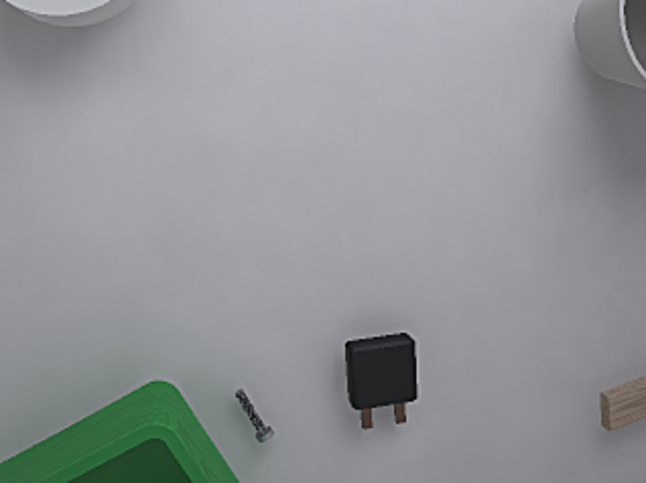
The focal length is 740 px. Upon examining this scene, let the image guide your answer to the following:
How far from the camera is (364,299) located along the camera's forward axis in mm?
458

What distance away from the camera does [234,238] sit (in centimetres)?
43.7

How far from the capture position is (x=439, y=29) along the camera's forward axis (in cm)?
44.0

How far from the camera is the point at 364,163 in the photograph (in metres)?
0.445

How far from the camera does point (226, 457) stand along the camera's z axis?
1.507 ft
